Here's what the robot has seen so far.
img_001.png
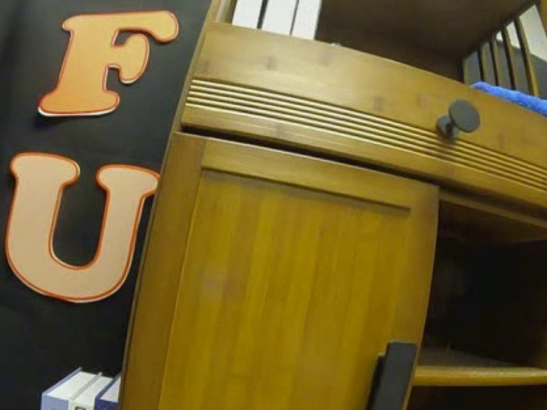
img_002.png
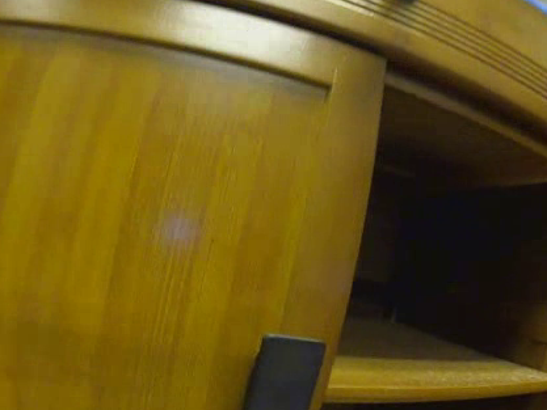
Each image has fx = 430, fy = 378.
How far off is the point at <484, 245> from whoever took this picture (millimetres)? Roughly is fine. Roughly 454 mm
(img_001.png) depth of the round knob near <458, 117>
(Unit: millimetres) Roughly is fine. Roughly 392 mm
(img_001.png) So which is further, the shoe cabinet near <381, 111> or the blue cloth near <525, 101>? The blue cloth
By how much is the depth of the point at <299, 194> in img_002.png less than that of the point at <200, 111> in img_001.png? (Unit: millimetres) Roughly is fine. 172 mm
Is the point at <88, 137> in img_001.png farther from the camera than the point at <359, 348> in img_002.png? Yes
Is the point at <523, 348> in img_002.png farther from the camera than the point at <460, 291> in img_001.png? No
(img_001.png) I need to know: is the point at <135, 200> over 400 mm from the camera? Yes
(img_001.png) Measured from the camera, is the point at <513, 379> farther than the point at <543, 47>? No
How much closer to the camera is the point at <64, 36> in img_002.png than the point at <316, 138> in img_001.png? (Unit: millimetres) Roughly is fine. 218 mm
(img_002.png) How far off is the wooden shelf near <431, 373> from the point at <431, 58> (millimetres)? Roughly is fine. Roughly 257 mm
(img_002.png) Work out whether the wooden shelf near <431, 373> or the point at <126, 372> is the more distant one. The wooden shelf near <431, 373>
